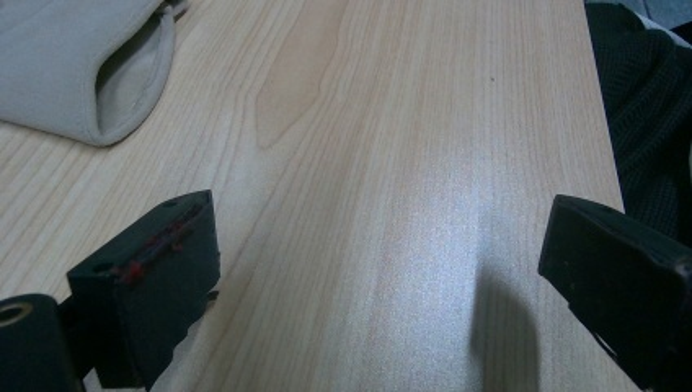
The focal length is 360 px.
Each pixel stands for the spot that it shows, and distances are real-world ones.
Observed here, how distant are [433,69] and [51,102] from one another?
5.77 inches

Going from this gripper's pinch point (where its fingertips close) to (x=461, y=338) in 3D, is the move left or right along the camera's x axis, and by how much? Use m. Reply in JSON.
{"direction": "right", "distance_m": 0.022}

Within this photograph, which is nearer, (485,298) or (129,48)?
(485,298)

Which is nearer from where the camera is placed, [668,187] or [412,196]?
[412,196]

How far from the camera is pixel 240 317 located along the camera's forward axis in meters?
0.097

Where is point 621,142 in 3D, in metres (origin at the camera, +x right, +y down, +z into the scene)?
(0.129, -0.025, 0.164)

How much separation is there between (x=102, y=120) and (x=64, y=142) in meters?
0.014

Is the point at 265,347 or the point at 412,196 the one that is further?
the point at 412,196

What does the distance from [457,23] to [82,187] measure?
0.169m

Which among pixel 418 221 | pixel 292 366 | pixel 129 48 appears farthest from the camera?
pixel 129 48

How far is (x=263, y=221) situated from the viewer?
0.366 feet

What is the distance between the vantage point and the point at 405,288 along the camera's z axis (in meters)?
0.104

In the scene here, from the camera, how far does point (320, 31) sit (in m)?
0.160

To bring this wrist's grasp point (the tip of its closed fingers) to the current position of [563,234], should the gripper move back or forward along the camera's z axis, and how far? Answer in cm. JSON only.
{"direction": "back", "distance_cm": 3.3}

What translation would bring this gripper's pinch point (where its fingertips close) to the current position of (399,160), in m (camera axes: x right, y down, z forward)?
(0.009, -0.020, 0.013)

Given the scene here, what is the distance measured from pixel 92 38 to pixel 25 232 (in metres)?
0.084

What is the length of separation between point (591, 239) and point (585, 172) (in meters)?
0.070

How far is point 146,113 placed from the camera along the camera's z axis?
0.424ft

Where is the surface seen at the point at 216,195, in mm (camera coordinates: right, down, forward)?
(-42, 0, 116)

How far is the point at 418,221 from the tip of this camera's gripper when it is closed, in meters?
0.014

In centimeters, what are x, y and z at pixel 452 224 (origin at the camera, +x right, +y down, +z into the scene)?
(3.5, 0.9, 11.5)

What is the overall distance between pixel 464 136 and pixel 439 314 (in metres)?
0.068

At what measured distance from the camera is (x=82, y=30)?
0.148 meters

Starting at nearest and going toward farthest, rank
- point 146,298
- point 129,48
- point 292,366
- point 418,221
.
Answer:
point 146,298, point 292,366, point 418,221, point 129,48

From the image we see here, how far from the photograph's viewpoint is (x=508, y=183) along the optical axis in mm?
124

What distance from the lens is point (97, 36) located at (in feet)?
0.465

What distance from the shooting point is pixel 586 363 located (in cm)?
9.6
